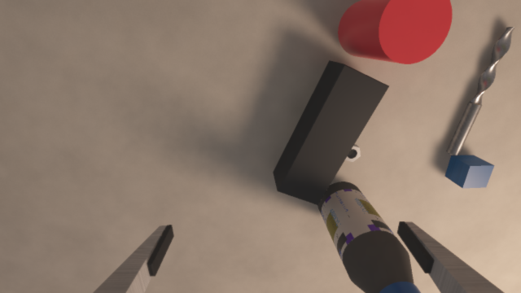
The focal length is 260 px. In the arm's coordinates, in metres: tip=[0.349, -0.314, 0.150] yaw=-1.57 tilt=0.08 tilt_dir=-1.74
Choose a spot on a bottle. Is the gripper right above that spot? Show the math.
Bottle: at (365, 242)
Spot straight below the gripper: (262, 131)
Offset right in the picture ≈ 0.071 m
Offset up in the picture ≈ -0.064 m
Picture right, in the arm's axes = (cos(yaw), sin(yaw)) = (cos(-1.57), sin(-1.57)) = (0.001, -1.000)
Picture up, in the arm's axes = (-sin(yaw), cos(yaw)) = (1.000, 0.001)
Move = offset right × picture right + offset up × picture up = 0.071 × (0.001, -1.000) + (-0.064) × (1.000, 0.001) = (-0.064, -0.071) m
Goal = tip + move = (0.349, -0.314) + (-0.064, -0.071) = (0.285, -0.385) m
Distance to move = √((-0.064)² + (-0.071)²) = 0.096 m
Lined up (within 0.02 m)? 0.096 ≥ 0.02, so no
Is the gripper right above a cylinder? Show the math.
Cylinder: at (395, 29)
Spot straight below the gripper: (262, 131)
Offset right in the picture ≈ 0.076 m
Offset up in the picture ≈ 0.084 m
Picture right, in the arm's axes = (cos(yaw), sin(yaw)) = (cos(-1.57), sin(-1.57)) = (0.001, -1.000)
Picture up, in the arm's axes = (-sin(yaw), cos(yaw)) = (1.000, 0.001)
Move = offset right × picture right + offset up × picture up = 0.076 × (0.001, -1.000) + 0.084 × (1.000, 0.001) = (0.084, -0.076) m
Goal = tip + move = (0.349, -0.314) + (0.084, -0.076) = (0.433, -0.390) m
Distance to move = √(0.084² + (-0.076)²) = 0.113 m
Lined up (within 0.02 m)? 0.113 ≥ 0.02, so no
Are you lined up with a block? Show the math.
Block: at (327, 131)
Spot straight below the gripper: (262, 131)
Offset right in the picture ≈ 0.051 m
Offset up in the picture ≈ 0.010 m
Picture right, in the arm's axes = (cos(yaw), sin(yaw)) = (cos(-1.57), sin(-1.57)) = (0.001, -1.000)
Picture up, in the arm's axes = (-sin(yaw), cos(yaw)) = (1.000, 0.001)
Move = offset right × picture right + offset up × picture up = 0.051 × (0.001, -1.000) + 0.010 × (1.000, 0.001) = (0.010, -0.051) m
Goal = tip + move = (0.349, -0.314) + (0.010, -0.051) = (0.359, -0.365) m
Distance to move = √(0.010² + (-0.051)²) = 0.052 m
Lined up (within 0.02 m)? 0.052 ≥ 0.02, so no
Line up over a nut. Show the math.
Nut: at (354, 154)
Spot straight below the gripper: (262, 131)
Offset right in the picture ≈ 0.091 m
Offset up in the picture ≈ -0.028 m
Picture right, in the arm's axes = (cos(yaw), sin(yaw)) = (cos(-1.57), sin(-1.57)) = (0.001, -1.000)
Picture up, in the arm's axes = (-sin(yaw), cos(yaw)) = (1.000, 0.001)
Move = offset right × picture right + offset up × picture up = 0.091 × (0.001, -1.000) + (-0.028) × (1.000, 0.001) = (-0.028, -0.091) m
Goal = tip + move = (0.349, -0.314) + (-0.028, -0.091) = (0.321, -0.405) m
Distance to move = √((-0.028)² + (-0.091)²) = 0.095 m
Lined up to begin with (within 0.02 m)? 0.095 ≥ 0.02, so no
